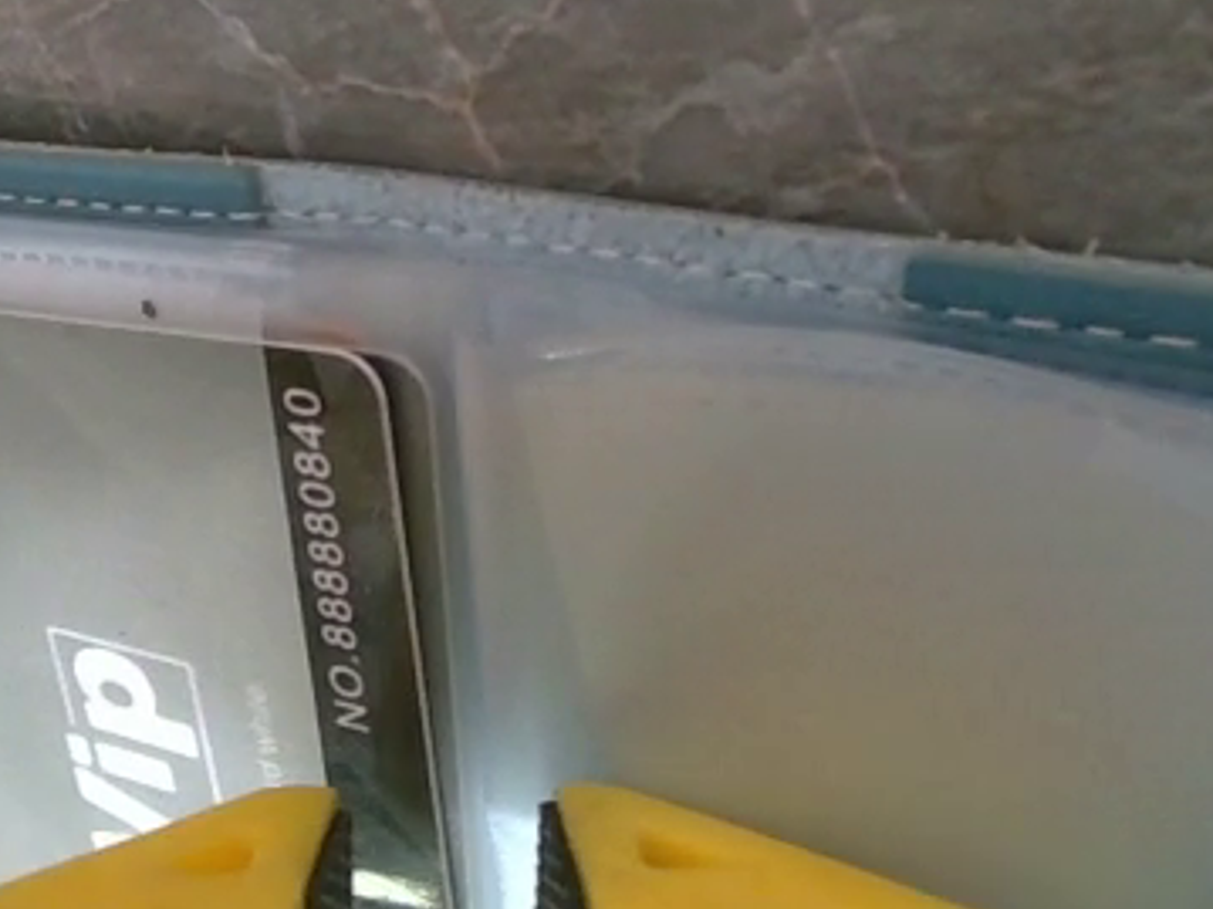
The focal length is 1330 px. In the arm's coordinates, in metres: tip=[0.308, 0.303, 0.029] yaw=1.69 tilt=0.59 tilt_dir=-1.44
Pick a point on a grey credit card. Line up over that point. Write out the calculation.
Grey credit card: pixel (133, 538)
Where the gripper would land: (457, 829)
Offset right in the image ≈ -0.027 m
Offset up in the image ≈ 0.017 m
Image right, in the arm's axes = (cos(yaw), sin(yaw)) = (cos(1.69), sin(1.69)) = (-0.119, 0.993)
Image up, in the arm's axes = (-sin(yaw), cos(yaw)) = (-0.993, -0.119)
Move = offset right × image right + offset up × image up = -0.027 × (-0.119, 0.993) + 0.017 × (-0.993, -0.119) = (-0.014, -0.029) m
Goal = tip + move = (0.308, 0.303) + (-0.014, -0.029) = (0.294, 0.274) m
Distance to move = √((-0.014)² + (-0.029)²) = 0.032 m
Lined up before moving (within 0.02 m)? 0.032 ≥ 0.02, so no
